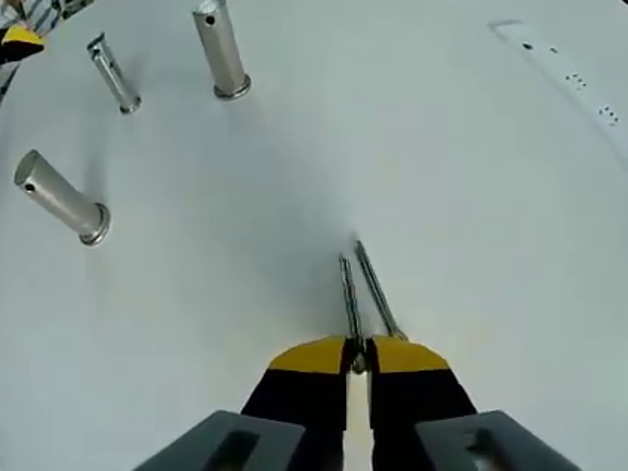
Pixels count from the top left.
Does point <583, 98> lie beyond 100mm of the camera? Return a boolean. -> True
Check which of point <537, 278> and point <159, 24> is farther from the camera. -> point <159, 24>
Farther one, the loose cotter pin at <376, 288> or point <176, 225>? -> point <176, 225>
the depth at point <150, 419>? Use mm. Digits only. -> 120
At what distance from the camera does point <484, 375> appear? Use mm. Digits only. -> 116
Between the loose cotter pin at <376, 288> and point <484, 375>, how far is it? Use mm. Digits only. -> 65
Compute the depth of point <550, 38> in camera coordinates. Use mm. Digits only. -> 203
